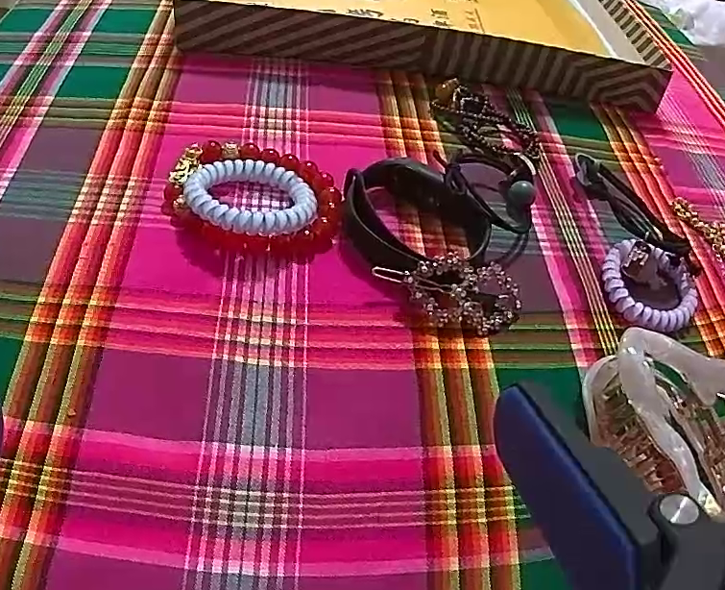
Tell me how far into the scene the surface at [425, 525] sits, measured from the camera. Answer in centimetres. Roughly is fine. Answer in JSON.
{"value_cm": 18}
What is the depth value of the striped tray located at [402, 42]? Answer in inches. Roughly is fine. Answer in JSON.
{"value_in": 13}
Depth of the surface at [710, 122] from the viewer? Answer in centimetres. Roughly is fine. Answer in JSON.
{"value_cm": 38}
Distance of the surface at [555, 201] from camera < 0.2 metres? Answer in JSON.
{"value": false}
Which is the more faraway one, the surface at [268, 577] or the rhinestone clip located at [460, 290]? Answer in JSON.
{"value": "rhinestone clip located at [460, 290]"}
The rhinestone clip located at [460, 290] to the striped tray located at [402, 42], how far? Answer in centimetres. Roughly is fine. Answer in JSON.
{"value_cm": 17}
